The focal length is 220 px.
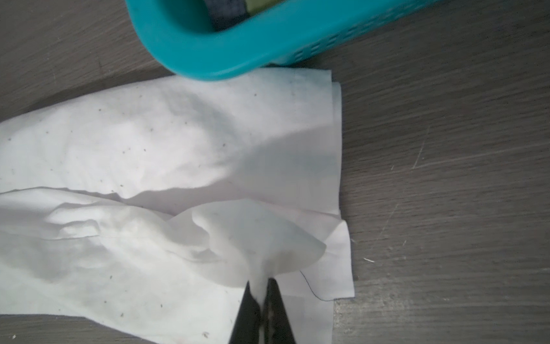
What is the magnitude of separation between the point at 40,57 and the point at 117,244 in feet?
0.72

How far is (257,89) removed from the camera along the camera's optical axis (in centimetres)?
14.5

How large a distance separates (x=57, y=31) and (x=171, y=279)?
10.54 inches

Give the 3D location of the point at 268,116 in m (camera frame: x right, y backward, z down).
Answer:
(-0.005, -0.152, -0.037)

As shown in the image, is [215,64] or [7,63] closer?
[215,64]

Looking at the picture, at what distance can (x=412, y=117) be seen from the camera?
0.15 metres

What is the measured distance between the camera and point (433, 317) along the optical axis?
15.8 cm

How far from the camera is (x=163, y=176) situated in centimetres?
16.0

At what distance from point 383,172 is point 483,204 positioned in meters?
0.06

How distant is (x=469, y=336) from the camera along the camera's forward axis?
15.4cm

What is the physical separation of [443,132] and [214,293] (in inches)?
7.57

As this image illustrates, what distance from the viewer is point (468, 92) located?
0.14 meters

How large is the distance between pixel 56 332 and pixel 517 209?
44.5 centimetres

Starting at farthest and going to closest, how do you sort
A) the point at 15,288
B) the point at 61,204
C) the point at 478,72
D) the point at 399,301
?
1. the point at 15,288
2. the point at 61,204
3. the point at 399,301
4. the point at 478,72

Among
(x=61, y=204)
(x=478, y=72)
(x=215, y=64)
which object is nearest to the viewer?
(x=215, y=64)

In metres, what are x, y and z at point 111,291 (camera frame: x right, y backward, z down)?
(-0.143, -0.186, 0.097)

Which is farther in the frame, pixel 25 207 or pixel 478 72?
pixel 25 207

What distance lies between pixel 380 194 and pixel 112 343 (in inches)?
11.67

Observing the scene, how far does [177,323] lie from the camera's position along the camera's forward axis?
17.6 cm

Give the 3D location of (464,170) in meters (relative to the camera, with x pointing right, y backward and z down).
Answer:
(0.123, -0.148, -0.001)

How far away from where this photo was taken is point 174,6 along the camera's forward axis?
82 mm

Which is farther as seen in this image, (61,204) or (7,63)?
(7,63)

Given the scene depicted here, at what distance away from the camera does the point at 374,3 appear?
0.202ft
